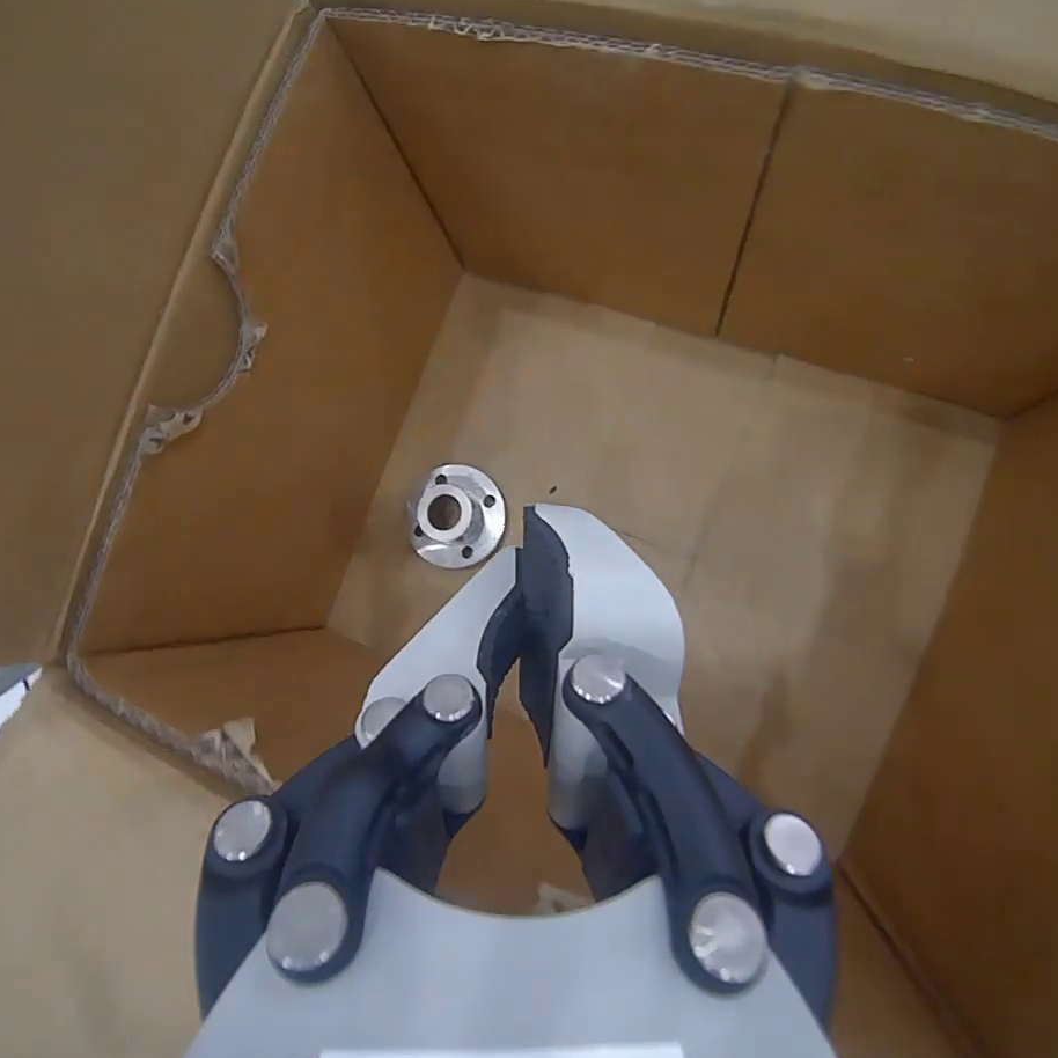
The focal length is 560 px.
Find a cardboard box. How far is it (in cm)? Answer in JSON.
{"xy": [924, 374], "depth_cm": 24.2}
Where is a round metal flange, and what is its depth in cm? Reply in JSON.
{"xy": [455, 519], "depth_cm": 29.4}
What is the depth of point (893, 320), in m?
0.214
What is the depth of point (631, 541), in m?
0.283
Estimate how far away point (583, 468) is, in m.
0.290
